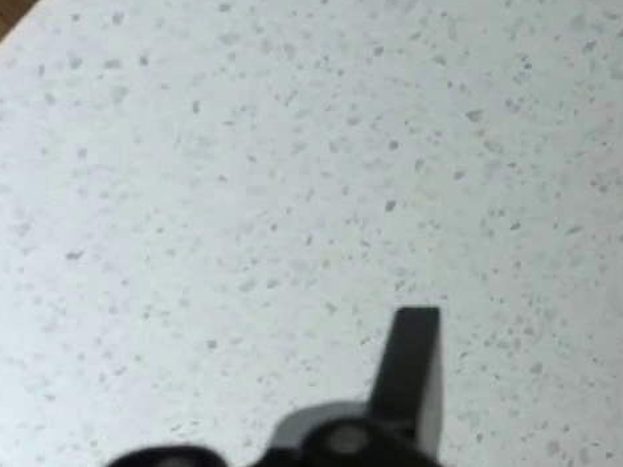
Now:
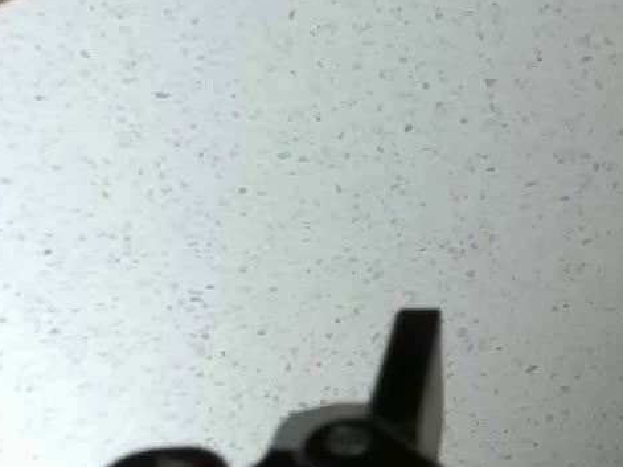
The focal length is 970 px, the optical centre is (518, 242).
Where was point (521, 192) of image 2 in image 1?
[566, 244]
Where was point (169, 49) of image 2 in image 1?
[67, 195]
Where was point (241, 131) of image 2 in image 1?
[187, 270]
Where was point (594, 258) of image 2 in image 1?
out of view
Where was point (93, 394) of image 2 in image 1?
out of view
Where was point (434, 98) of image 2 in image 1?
[411, 157]
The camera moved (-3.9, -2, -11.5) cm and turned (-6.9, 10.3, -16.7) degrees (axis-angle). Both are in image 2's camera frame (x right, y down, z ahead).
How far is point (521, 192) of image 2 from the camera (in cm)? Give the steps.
In image 1: (566, 244)
Lens distortion: small
Corrected for the turn = (566, 244) rotated by (6.9, -10.3, 16.7) degrees = (407, 116)
Shift in x = 407 - 521 = -114 px
Pixels from centre = 407 - 518 = -111 px
Depth = (focal length · move right - pixels from centre · move ahead) / shift = (970 · (-3.9) - (-111) · (-11.5)) / (-114) = (-3783 - 1276.5) / (-114) = -5059.5 / (-114) = 44.4 cm
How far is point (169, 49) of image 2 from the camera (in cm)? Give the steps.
In image 1: (67, 195)
Lens distortion: small
Corrected for the turn = (67, 195) rotated by (6.9, -10.3, 16.7) degrees = (-122, -107)
Shift in x = -122 - 169 = -291 px
Pixels from centre = -122 - 518 = -640 px
Depth = (focal length · move right - pixels from centre · move ahead) / shift = (970 · (-3.9) - (-640) · (-11.5)) / (-291) = (-3783 - 7360) / (-291) = -11143 / (-291) = 38.3 cm
